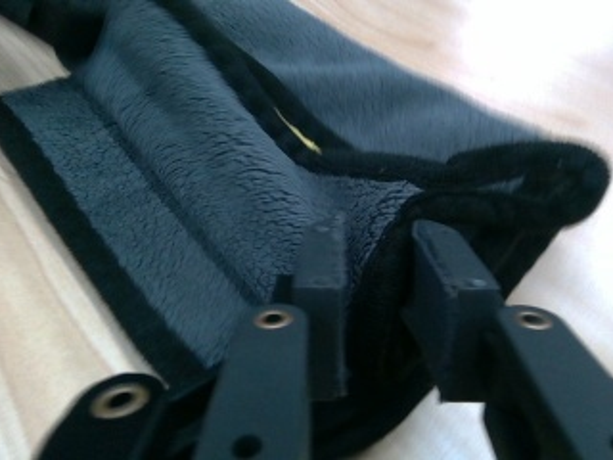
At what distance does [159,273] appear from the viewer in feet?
0.394

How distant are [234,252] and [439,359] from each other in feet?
0.211

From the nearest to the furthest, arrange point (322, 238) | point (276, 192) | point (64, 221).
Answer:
point (322, 238) < point (276, 192) < point (64, 221)

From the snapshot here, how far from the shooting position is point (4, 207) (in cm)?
16.0

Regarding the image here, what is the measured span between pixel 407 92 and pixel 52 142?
0.459 feet

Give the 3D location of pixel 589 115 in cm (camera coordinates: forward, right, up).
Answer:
(19.3, 14.0, 5.6)

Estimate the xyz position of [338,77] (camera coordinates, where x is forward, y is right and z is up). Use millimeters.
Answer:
(164, 13, 60)

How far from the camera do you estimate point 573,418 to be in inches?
1.75

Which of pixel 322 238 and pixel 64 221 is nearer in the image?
pixel 322 238

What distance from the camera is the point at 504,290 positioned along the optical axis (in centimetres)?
11.4

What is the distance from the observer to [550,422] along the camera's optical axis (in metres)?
0.045

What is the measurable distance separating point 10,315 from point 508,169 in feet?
0.506

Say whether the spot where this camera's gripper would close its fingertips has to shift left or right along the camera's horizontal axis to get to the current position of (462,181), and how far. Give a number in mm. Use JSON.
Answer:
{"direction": "right", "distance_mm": 25}

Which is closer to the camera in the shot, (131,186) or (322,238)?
(322,238)

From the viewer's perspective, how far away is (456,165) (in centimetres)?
12.1

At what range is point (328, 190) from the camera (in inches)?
4.88

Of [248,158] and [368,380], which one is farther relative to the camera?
[248,158]

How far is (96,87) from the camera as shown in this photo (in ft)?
0.567

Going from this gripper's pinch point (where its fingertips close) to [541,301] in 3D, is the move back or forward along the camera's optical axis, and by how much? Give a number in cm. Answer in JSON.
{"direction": "forward", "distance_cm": 2.0}

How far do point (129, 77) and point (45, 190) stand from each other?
0.167 ft

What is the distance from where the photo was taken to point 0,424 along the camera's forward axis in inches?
4.47

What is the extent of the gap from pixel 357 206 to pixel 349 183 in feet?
0.038

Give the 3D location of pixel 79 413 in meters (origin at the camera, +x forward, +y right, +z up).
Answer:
(0.054, -0.028, -0.023)

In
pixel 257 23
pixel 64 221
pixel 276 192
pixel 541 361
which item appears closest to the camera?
pixel 541 361

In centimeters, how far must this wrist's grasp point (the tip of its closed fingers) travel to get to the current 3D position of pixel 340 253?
3.0

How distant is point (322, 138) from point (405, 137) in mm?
30

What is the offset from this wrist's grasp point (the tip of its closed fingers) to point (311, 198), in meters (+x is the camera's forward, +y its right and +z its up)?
(0.011, -0.017, 0.016)
